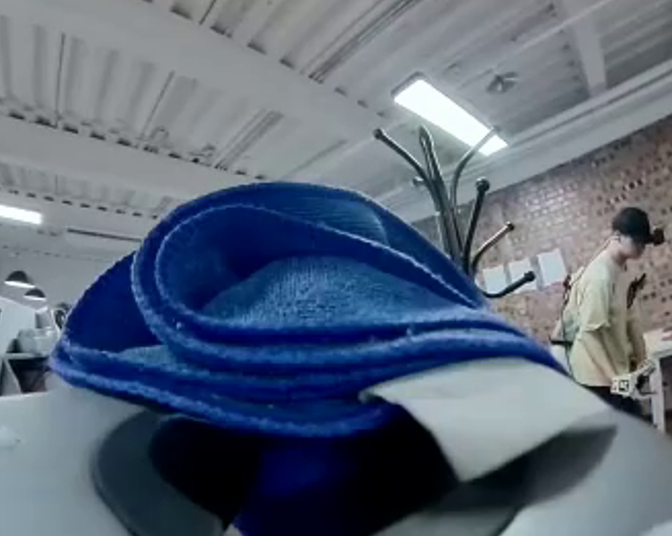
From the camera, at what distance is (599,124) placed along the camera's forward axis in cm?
188.3

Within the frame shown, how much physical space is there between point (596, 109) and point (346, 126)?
1.868 meters

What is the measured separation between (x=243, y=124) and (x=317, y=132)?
61.9cm

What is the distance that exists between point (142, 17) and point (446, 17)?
5.379 ft

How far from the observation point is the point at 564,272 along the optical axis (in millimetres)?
2209

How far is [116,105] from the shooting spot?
1705 mm

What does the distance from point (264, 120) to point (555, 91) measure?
2451 mm

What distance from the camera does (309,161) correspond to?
9.408ft

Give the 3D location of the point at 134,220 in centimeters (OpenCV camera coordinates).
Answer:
(-270.9, -54.3, 369.4)

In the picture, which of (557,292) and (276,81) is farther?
(557,292)

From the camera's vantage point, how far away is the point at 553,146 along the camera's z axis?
7.157 ft

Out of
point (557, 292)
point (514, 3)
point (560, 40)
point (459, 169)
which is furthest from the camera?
point (557, 292)

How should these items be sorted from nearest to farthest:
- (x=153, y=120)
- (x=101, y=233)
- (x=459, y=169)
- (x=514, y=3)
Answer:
(x=459, y=169) < (x=514, y=3) < (x=153, y=120) < (x=101, y=233)

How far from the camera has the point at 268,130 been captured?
7.512ft

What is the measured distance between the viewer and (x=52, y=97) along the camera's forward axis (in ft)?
4.808

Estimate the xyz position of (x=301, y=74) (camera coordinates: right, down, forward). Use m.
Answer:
(-0.217, -1.198, 1.684)

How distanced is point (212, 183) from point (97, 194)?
65.06 inches

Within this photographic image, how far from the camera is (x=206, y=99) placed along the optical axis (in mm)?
1823

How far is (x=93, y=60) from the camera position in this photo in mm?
1278

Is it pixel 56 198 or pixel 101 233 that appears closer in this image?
pixel 56 198

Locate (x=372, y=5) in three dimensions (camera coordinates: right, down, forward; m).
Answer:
(0.209, -1.348, 1.244)

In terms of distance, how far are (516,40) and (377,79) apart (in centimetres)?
98.4
